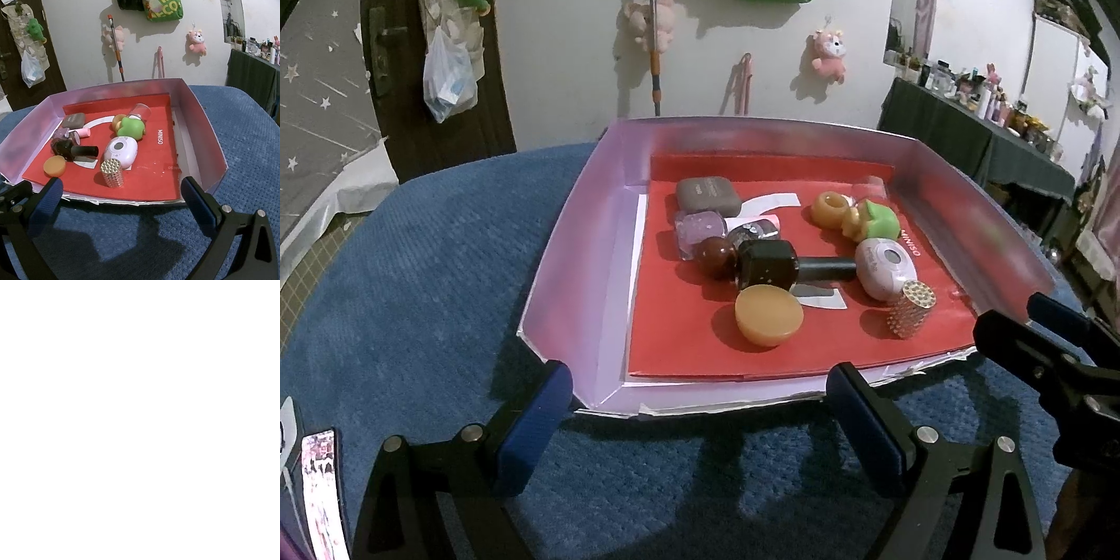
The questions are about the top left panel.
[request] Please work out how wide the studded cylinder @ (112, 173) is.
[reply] Roughly 23 mm
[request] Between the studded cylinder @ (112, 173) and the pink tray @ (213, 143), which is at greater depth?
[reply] The studded cylinder
